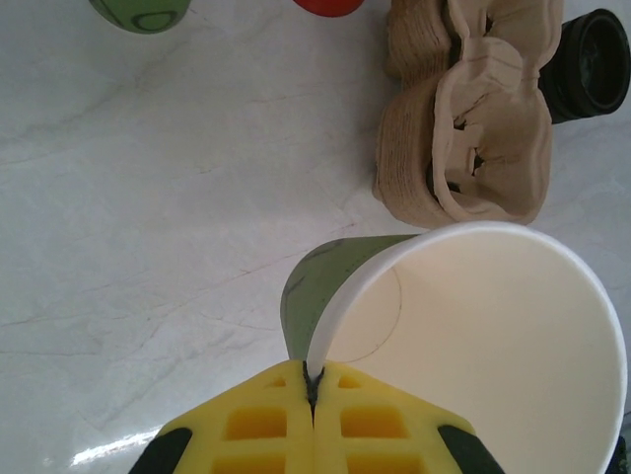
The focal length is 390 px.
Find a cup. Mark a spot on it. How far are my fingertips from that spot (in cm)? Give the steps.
Where the fingertips would meet: at (313, 385), depth ≈ 9.3 cm
Cup: at (145, 17), depth ≈ 22.7 cm
Forward = object depth − fingertip depth = 22.7 − 9.3 = 13.4 cm
Right of the fingertips ≈ -9.8 cm
Down from the fingertips ≈ -16.6 cm
Distance = √(forward² + right² + down²) = √(13.4² + (-9.8)² + (-16.6)²) = 23.5 cm
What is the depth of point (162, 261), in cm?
26.9
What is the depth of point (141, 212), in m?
0.263
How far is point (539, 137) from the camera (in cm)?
26.7
